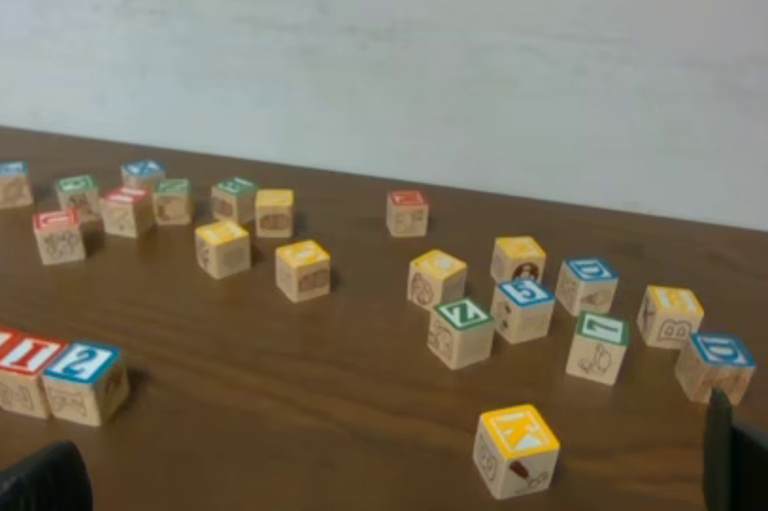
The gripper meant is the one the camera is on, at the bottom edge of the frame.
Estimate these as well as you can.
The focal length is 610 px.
[request] How far forward must the end effector still travel before its fingertips draw even with the blue-lettered block @ x=85, y=383? Roughly is fine.
[reply] 0.18 m
[request] Left or right of the claw is the yellow block @ x=523, y=436?
[reply] right
[request] Give the depth of the yellow block @ x=523, y=436 relative to the camera. Roughly is fine.
[reply] 0.30 m
[request] Based on this wrist cam shot, is the blue-lettered block @ x=85, y=383 left of where the TCP is now? Return a boolean.
[reply] true
